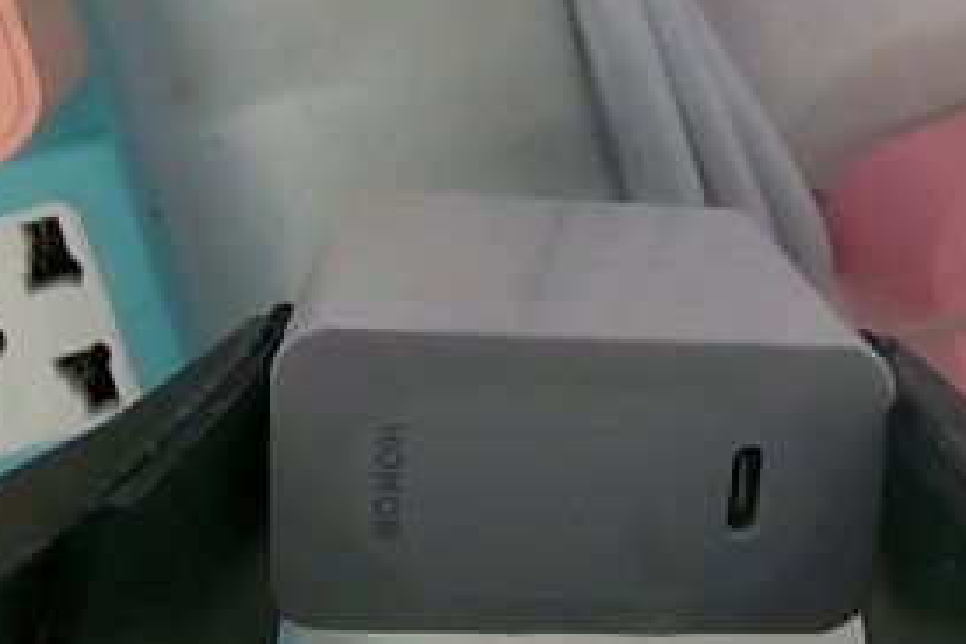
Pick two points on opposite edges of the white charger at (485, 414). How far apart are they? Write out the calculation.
Real span: about 5.3 cm
Edges: (271, 409), (883, 424)
Span in the image = sqrt((883 - 271)^2 + (424 - 409)^2) = 612 px
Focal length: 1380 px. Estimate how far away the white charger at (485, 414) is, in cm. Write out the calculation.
Distance from the camera = focal length * real span / span in the image = 1380 * 5.3 / 612 = 12.0 cm
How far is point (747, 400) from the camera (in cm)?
11.9
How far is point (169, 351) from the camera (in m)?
0.200
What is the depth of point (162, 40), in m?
0.220
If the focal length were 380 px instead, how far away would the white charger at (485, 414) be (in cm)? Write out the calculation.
Distance from the camera = focal length * real span / span in the image = 380 * 5.3 / 612 = 3.3 cm
